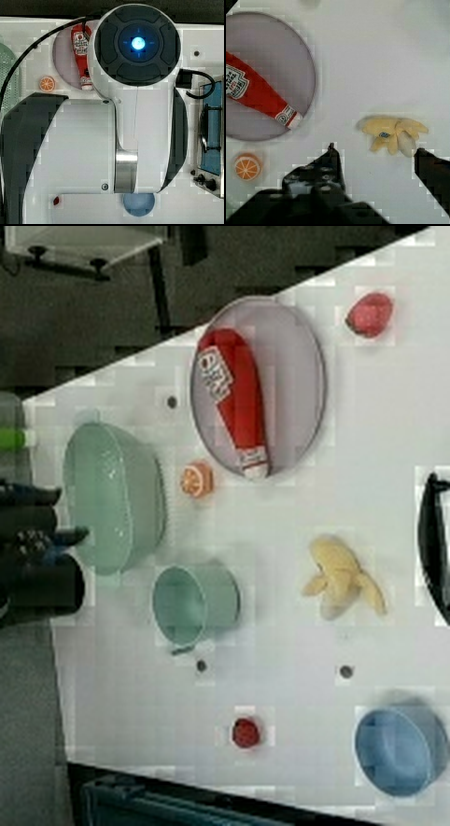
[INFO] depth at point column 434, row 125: 58.7 centimetres
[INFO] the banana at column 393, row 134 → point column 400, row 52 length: 16.3 centimetres
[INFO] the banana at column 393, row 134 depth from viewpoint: 57.1 centimetres
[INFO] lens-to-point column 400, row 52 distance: 58.4 centimetres
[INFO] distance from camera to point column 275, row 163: 56.4 centimetres
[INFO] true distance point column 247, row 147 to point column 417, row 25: 41.3 centimetres
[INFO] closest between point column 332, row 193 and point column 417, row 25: point column 332, row 193
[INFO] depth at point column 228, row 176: 55.3 centimetres
